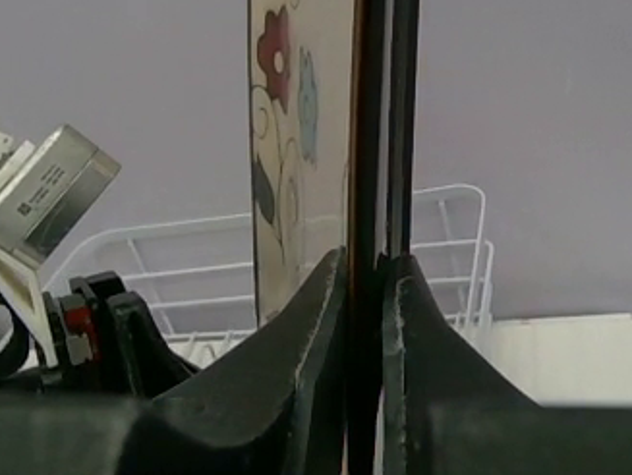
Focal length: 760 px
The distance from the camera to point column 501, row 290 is 50.8 centimeters.
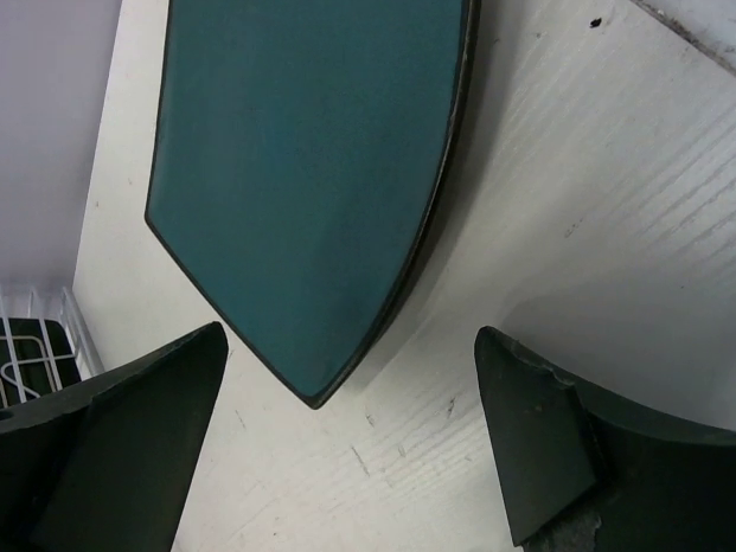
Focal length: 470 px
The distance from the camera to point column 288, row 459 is 25.0 centimeters.
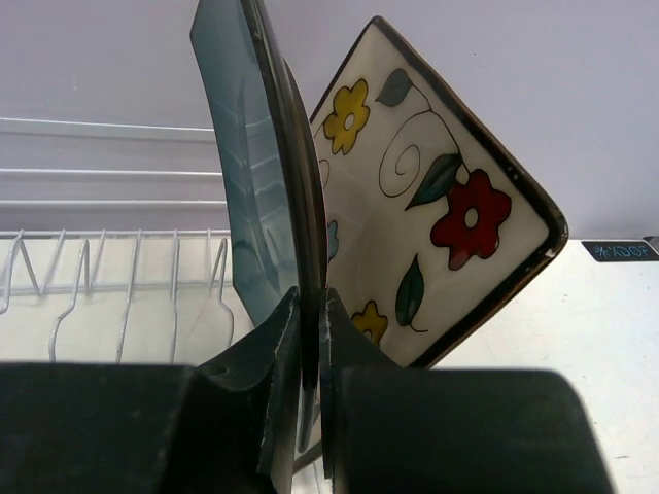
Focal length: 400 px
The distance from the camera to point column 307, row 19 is 27.1 centimeters.
